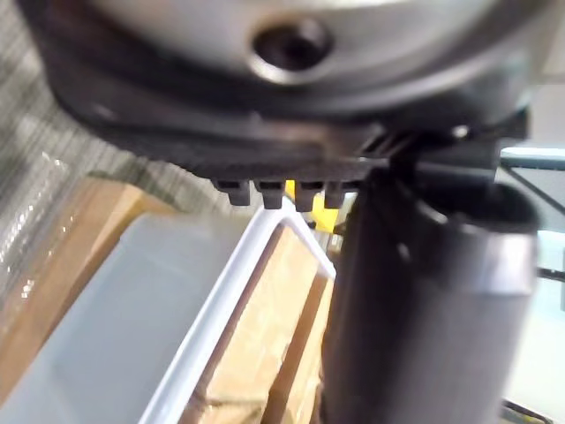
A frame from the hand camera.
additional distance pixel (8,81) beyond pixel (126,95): 439mm
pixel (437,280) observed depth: 48mm
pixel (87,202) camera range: 486mm
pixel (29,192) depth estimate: 558mm
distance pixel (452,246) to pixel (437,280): 7mm
